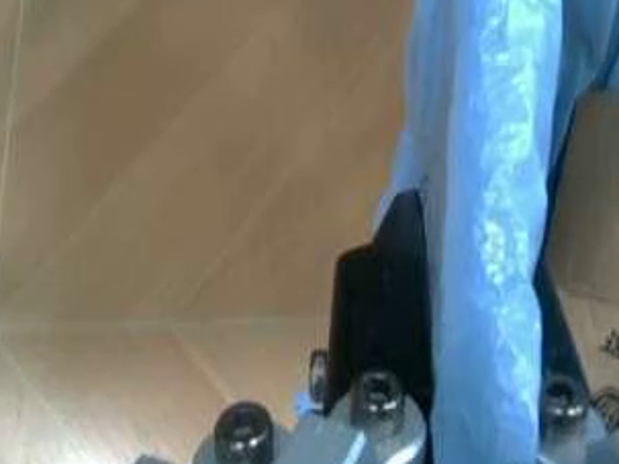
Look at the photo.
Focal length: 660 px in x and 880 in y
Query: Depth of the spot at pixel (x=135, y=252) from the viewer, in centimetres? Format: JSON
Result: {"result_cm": 82.2}
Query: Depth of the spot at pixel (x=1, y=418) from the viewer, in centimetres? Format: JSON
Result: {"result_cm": 75.6}
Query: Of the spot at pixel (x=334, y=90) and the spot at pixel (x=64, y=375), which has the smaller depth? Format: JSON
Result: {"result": "spot at pixel (x=64, y=375)"}
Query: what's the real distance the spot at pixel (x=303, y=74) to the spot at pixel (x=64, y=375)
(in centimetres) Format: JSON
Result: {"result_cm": 41.1}
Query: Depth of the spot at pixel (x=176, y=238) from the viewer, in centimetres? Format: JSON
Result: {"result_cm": 83.1}
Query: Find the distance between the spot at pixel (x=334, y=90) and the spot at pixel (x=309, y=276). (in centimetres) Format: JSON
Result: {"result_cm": 20.4}
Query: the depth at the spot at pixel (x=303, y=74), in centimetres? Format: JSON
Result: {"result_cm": 91.1}
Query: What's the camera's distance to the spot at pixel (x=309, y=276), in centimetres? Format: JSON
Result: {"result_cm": 82.8}
